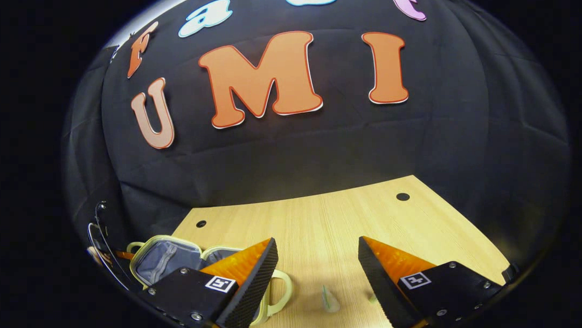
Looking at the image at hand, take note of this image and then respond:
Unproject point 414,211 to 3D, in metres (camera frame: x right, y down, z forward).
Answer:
(0.417, 0.188, 0.462)

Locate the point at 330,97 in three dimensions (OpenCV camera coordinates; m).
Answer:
(0.118, -0.234, 0.494)

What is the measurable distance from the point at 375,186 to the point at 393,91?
0.437 metres

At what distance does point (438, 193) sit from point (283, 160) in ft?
2.640

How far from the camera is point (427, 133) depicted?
53.3 centimetres

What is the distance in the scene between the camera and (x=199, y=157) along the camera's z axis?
2.021 ft

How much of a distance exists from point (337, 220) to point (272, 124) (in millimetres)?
417

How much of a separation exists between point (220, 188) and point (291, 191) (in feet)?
0.998

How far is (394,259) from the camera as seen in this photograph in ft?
0.289

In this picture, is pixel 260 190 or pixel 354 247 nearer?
pixel 354 247

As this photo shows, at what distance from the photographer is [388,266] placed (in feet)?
0.267

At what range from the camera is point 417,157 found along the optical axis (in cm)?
59.7

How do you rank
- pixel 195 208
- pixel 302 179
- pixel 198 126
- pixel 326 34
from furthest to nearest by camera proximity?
1. pixel 195 208
2. pixel 302 179
3. pixel 198 126
4. pixel 326 34

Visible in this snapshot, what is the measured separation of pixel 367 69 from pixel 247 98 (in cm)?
39.3

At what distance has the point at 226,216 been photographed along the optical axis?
26.98 inches

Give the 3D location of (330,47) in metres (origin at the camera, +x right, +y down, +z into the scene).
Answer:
(0.103, -0.401, 0.402)

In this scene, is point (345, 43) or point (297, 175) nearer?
point (345, 43)

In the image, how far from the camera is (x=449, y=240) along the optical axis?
292 mm

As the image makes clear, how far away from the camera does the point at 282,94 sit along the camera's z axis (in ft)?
1.602

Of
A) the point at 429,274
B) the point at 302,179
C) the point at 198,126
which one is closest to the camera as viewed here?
the point at 429,274

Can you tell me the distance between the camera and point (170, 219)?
2.396 feet

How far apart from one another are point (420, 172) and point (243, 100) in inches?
31.59
